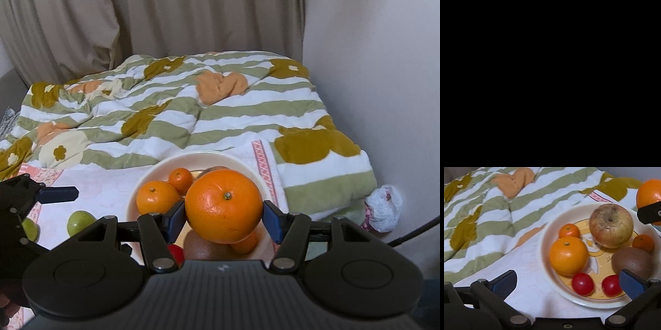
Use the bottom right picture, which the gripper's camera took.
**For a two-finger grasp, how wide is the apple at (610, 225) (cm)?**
7.0

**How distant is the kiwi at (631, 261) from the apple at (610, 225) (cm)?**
6.1

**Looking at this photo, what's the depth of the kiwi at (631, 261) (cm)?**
21.9

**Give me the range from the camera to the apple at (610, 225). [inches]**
9.6

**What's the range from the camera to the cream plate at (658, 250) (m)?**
0.242

